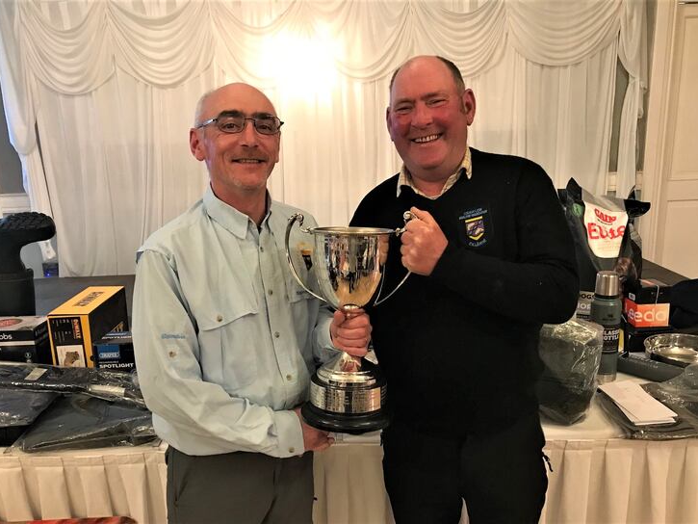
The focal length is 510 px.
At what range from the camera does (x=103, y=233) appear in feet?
14.4

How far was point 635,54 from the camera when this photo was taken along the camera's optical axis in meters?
4.31

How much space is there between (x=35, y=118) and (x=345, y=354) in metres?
4.26

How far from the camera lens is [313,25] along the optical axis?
419cm

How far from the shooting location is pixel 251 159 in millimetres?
1040

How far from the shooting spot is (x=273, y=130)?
3.55 feet

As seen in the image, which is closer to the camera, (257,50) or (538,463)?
(538,463)

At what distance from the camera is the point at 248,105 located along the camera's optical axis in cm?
104

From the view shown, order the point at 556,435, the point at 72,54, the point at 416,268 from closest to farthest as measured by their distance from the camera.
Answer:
the point at 416,268 < the point at 556,435 < the point at 72,54

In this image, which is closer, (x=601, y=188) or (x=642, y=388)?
(x=642, y=388)

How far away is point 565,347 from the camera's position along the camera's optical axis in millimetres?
1282

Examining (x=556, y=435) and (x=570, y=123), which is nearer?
(x=556, y=435)

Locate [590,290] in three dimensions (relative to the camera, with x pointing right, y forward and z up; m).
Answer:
(0.77, 1.63, -0.09)

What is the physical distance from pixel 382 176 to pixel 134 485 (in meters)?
3.62

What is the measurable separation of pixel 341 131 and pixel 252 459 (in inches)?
146

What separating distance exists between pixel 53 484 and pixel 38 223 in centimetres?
89

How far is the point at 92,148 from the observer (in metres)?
4.29

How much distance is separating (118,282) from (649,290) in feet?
10.9

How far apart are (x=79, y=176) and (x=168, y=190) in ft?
2.47

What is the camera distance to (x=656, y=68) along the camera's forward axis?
14.1 ft

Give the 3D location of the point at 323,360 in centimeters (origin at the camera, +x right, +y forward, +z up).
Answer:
(-6, 119, -23)

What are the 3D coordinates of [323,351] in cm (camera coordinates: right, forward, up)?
(-6, 117, -21)

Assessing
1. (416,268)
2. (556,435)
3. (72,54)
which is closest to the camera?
(416,268)
